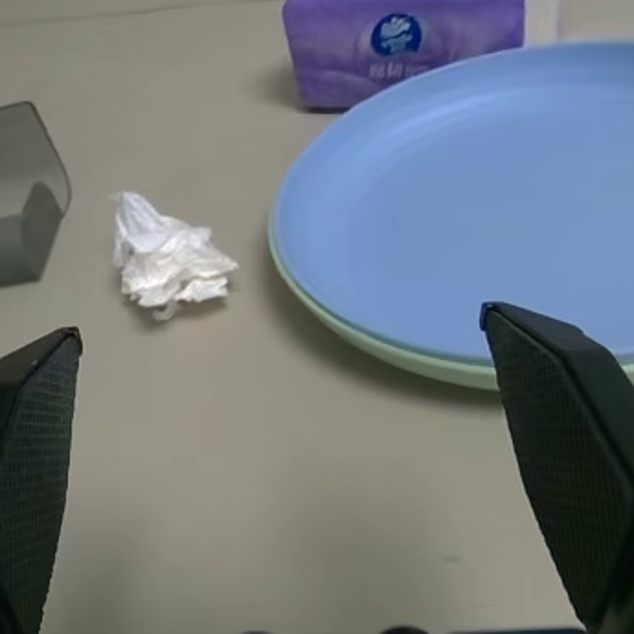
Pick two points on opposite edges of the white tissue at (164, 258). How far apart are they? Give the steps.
True size ≈ 3.8 cm
Edge pixels: (142, 305), (182, 222)
Size in pixels = √((182 - 142)² + (305 - 222)²) = 92 px
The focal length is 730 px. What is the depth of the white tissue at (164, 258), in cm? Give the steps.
Distance = focal length × true size / size in pixels = 730 × 3.8 / 92 = 30.2 cm
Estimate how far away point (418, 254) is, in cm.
28.5
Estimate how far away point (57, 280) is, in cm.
33.1
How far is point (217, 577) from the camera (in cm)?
21.0
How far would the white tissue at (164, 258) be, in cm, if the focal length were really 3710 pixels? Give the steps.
Distance = focal length × true size / size in pixels = 3710 × 3.8 / 92 = 153.2 cm
